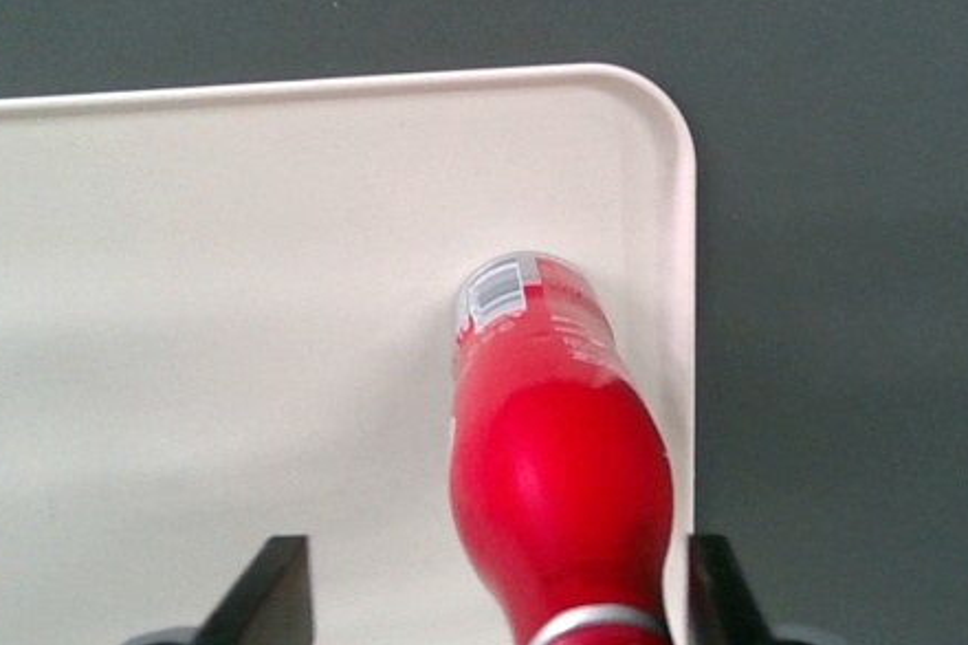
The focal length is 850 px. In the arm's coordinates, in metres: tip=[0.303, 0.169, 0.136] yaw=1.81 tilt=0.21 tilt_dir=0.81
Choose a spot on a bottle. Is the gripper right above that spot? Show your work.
Bottle: at (557, 485)
Where the gripper would land: (485, 545)
Offset right in the picture ~ 0.015 m
Offset up in the picture ~ 0.011 m
Picture right, in the arm's axes = (cos(yaw), sin(yaw)) = (cos(1.81), sin(1.81)) = (-0.237, 0.972)
Picture up, in the arm's axes = (-sin(yaw), cos(yaw)) = (-0.972, -0.237)
Move = offset right * picture right + offset up * picture up = 0.015 * (-0.237, 0.972) + 0.011 * (-0.972, -0.237) = (-0.014, 0.012) m
New position = tip + move = (0.303, 0.169) + (-0.014, 0.012) = (0.289, 0.181) m
Distance to move = sqrt((-0.014)**2 + 0.012**2) = 0.018 m
Lined up (within 0.02 m)? 0.018 < 0.02, so yes
